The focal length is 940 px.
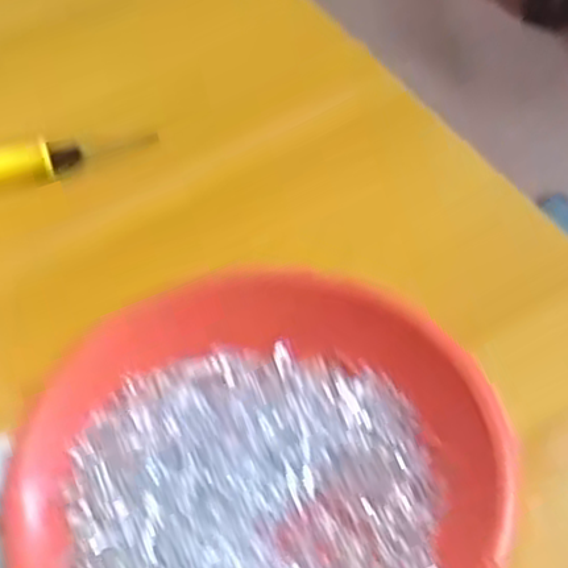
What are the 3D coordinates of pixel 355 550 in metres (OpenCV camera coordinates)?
(0.028, 0.103, 0.356)

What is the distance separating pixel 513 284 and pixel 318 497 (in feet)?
0.556

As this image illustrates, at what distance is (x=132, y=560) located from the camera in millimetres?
347

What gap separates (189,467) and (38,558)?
67 millimetres

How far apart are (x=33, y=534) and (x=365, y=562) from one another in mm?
127

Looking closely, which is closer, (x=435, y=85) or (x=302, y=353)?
(x=302, y=353)

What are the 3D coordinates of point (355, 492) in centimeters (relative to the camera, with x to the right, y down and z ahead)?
(2.9, 8.3, 37.0)

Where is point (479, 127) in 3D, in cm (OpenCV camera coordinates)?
(27.6, -22.1, 133.8)

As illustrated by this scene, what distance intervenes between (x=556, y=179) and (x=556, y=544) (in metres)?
1.035

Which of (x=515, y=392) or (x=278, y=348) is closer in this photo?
(x=278, y=348)

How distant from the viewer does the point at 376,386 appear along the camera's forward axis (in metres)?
0.396

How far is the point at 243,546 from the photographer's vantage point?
1.160 ft

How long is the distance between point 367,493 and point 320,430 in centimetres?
3.3

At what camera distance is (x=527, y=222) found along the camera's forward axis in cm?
46.0

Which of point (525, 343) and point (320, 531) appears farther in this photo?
point (525, 343)

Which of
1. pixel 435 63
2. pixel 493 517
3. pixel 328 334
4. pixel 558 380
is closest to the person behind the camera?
pixel 493 517

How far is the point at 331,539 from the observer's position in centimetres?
36.0

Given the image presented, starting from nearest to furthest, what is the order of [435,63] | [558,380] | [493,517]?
1. [493,517]
2. [558,380]
3. [435,63]

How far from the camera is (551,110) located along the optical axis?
1.310 meters

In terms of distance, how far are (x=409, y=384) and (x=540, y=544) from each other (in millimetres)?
155

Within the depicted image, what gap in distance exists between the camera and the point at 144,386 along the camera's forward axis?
403 mm

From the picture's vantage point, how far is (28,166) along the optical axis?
500 mm

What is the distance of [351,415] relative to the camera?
0.389m
